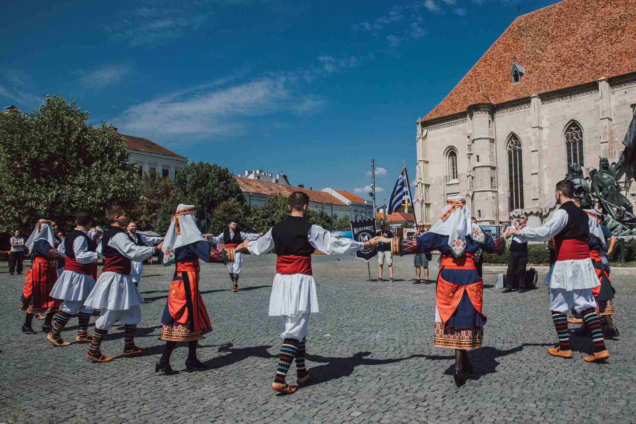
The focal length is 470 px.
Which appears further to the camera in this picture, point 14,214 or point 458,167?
point 458,167

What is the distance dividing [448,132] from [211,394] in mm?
44334

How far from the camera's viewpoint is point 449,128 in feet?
150

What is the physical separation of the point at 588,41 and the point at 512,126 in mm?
9122

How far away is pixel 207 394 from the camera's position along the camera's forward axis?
16.0 ft

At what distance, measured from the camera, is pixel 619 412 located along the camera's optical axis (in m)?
4.14

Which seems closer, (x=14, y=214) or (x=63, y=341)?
(x=63, y=341)

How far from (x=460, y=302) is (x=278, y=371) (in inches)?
83.0

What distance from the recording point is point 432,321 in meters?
8.54

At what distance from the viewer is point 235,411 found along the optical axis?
4.36 meters

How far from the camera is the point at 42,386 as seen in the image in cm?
522

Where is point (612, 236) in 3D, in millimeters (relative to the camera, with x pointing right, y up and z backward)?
(5517, -465, -8727)

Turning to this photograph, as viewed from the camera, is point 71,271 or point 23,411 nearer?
point 23,411

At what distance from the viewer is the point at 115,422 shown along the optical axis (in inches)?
164

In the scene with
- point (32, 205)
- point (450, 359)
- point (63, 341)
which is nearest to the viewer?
point (450, 359)

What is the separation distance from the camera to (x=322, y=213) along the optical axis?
67.9m

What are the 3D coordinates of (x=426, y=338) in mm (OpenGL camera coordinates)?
(1682, -1953, -7215)

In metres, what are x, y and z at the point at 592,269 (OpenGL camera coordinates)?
(3.57, -0.75, -6.06)

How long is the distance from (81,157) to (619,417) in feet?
101

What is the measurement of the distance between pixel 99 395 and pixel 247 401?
1610mm

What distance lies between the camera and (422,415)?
4.18m

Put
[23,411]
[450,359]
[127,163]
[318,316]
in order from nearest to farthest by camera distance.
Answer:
[23,411], [450,359], [318,316], [127,163]

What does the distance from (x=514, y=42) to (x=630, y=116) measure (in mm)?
15046
